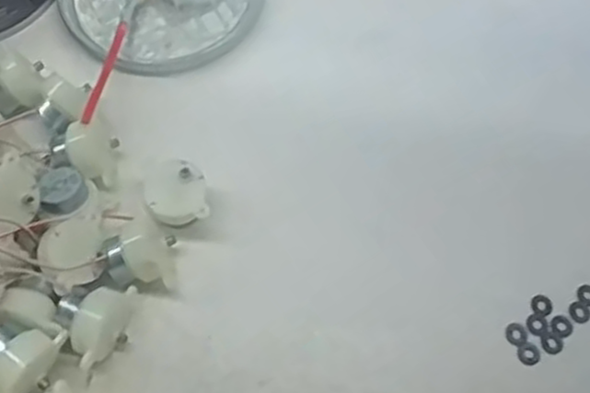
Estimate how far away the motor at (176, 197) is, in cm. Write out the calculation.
Opposite edges: (175, 159), (175, 227)
Real size: about 3.6 cm
Size in pixels = 227 - 159 = 68 px
Focal length: about 730 px
Distance from the camera = focal length * real size / size in pixels = 730 * 3.6 / 68 = 38.6 cm
